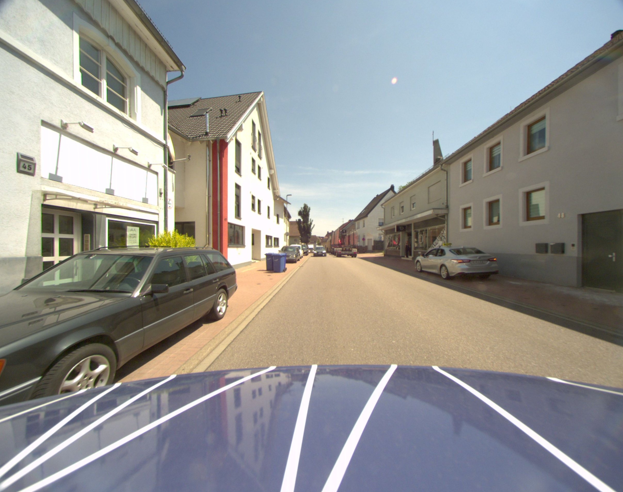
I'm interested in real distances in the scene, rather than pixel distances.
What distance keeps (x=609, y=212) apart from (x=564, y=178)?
1847mm

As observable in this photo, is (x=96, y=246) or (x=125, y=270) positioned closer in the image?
(x=125, y=270)

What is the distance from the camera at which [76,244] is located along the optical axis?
218 inches

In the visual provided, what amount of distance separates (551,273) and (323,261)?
16438 mm

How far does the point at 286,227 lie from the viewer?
3517 centimetres

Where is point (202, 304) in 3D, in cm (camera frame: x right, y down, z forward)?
(-189, 102, 411)

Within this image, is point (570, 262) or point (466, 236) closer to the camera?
point (570, 262)

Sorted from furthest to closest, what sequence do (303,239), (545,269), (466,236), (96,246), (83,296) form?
(303,239) > (466,236) > (545,269) > (96,246) > (83,296)

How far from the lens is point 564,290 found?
7766mm

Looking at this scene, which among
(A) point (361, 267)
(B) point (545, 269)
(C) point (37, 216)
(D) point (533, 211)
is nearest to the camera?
(C) point (37, 216)

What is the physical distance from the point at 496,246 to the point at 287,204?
23764 mm

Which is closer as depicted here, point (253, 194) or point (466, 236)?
point (466, 236)

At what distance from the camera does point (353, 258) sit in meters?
27.7

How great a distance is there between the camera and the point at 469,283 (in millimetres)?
9679

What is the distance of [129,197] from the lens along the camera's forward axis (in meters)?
6.65

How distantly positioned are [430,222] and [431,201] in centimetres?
158

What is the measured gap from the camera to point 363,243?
47.2m

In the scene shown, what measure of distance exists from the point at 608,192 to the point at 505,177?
13.4 feet

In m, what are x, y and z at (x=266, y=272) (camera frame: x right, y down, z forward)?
(-2.69, 1.60, 13.96)

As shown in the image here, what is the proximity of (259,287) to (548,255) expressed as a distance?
35.4 feet

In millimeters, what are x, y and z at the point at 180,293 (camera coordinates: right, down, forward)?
(-1990, 722, 3593)

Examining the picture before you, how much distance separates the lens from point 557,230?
8.14 m

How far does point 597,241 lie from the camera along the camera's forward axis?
23.1ft
